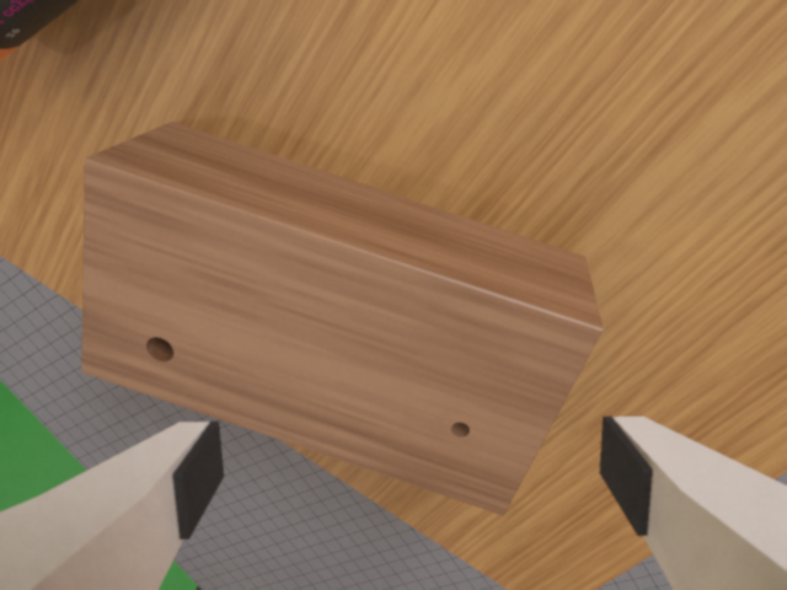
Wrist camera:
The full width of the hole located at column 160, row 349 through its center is 1.1 cm.
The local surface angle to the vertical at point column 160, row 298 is 90 degrees.
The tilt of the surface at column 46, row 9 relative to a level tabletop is 81 degrees.
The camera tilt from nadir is 29 degrees.
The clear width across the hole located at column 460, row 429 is 0.7 cm.
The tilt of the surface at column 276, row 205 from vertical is 0 degrees.
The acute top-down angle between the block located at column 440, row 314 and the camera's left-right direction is 15 degrees.
